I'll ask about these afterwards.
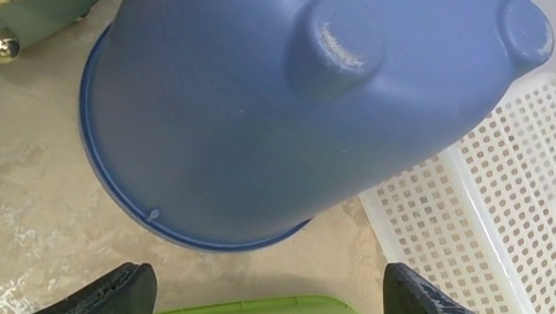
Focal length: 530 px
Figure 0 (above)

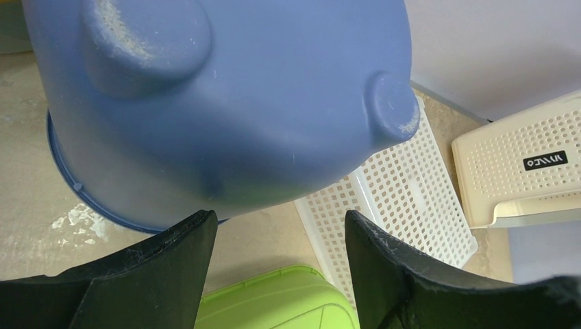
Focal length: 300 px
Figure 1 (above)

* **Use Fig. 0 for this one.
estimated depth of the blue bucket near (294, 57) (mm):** 220
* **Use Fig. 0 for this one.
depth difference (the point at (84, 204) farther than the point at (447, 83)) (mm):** 175
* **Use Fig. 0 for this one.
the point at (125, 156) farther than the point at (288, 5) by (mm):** 169
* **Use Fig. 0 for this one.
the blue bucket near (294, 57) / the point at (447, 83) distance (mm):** 74
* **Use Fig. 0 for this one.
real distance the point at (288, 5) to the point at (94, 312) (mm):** 151
